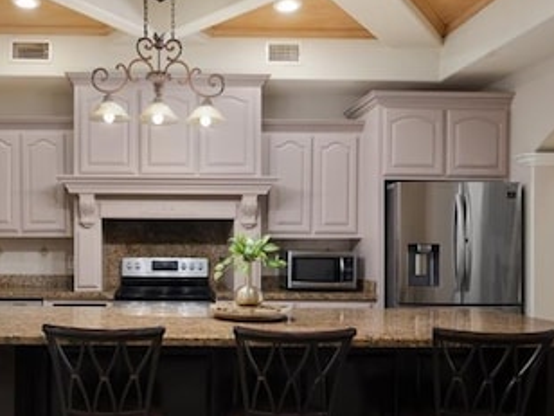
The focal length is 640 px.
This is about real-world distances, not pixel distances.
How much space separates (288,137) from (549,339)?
3.21m

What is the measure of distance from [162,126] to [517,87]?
2.69 metres

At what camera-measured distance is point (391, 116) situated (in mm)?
5157

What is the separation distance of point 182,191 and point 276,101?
52.3 inches

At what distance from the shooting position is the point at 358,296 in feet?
16.6

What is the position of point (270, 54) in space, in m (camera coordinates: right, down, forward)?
(-0.07, -1.19, 5.16)

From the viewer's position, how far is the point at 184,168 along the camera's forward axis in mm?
4938

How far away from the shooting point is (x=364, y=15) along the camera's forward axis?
4.62 m

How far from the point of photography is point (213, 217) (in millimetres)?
5041

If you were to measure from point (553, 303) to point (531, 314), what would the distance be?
0.62ft

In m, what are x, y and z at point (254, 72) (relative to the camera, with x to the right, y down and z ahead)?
(-0.19, -1.04, 5.10)

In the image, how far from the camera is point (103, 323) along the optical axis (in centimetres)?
264

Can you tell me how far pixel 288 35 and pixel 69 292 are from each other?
104 inches

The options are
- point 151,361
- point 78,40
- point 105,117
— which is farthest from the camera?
point 78,40

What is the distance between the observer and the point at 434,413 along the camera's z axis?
2577 millimetres

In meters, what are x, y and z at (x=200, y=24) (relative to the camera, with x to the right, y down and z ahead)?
(-0.53, -1.23, 4.38)

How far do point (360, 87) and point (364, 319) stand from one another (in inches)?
114

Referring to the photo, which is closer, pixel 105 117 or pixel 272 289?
pixel 105 117

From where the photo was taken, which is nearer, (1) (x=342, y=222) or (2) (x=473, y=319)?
(2) (x=473, y=319)

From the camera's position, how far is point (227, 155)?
16.4 ft

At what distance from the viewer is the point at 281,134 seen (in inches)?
210

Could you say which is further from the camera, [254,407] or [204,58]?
[204,58]

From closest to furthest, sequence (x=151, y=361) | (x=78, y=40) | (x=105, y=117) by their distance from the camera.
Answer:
1. (x=151, y=361)
2. (x=105, y=117)
3. (x=78, y=40)
